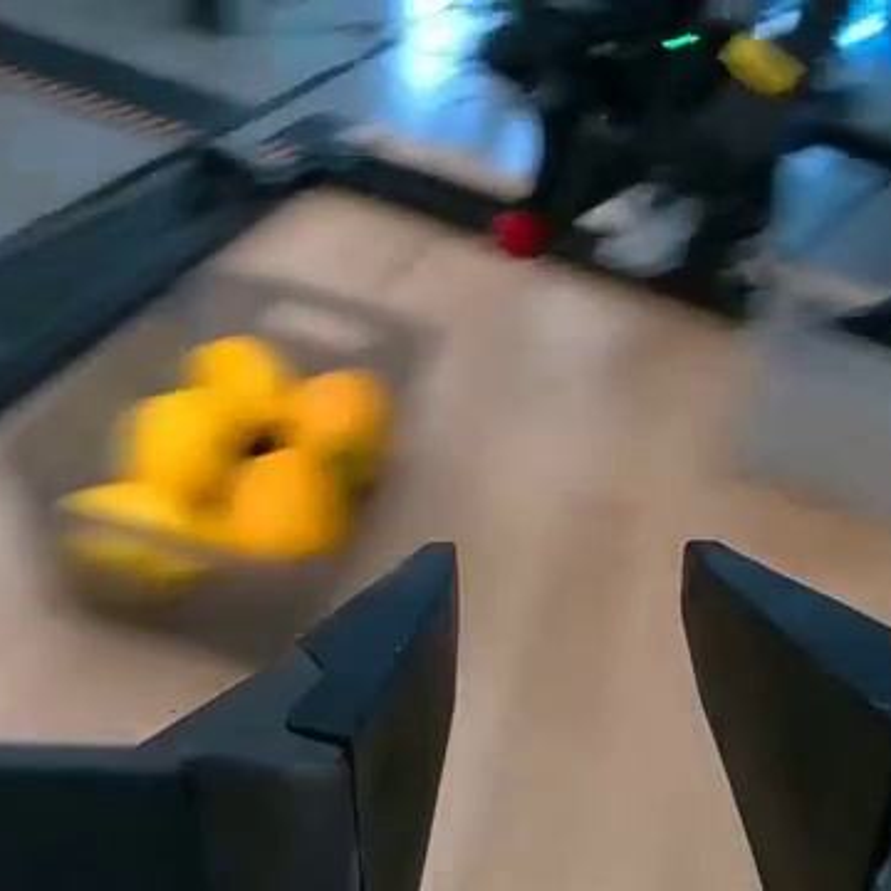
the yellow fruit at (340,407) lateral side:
left
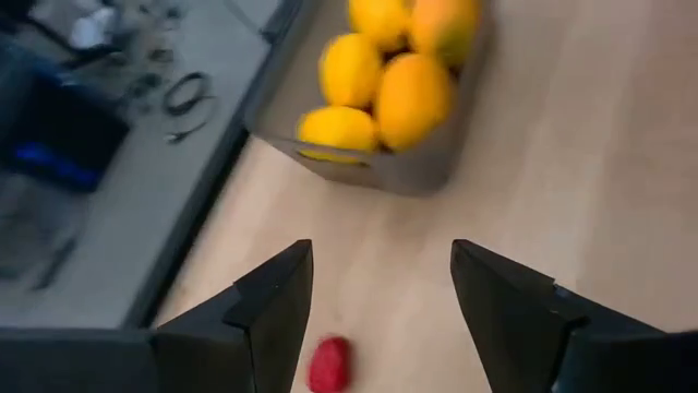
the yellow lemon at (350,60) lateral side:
left
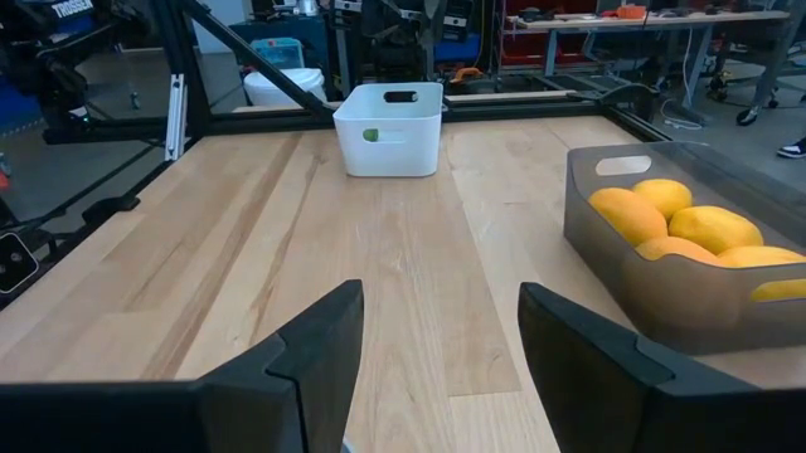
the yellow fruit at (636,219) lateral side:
right
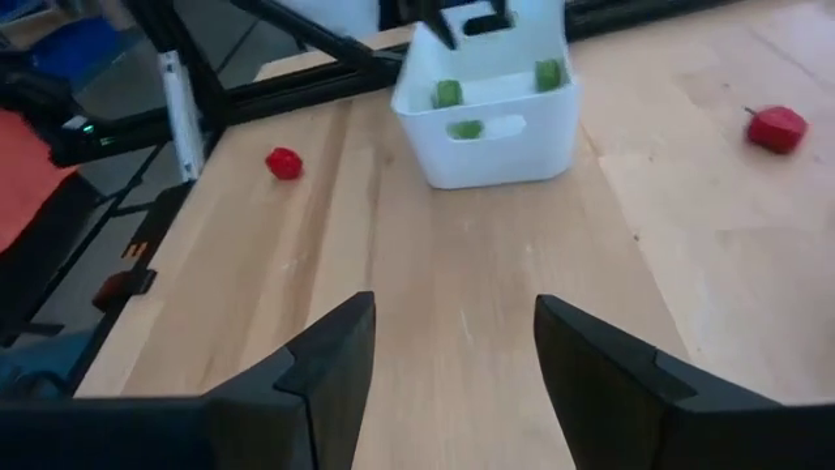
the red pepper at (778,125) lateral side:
right
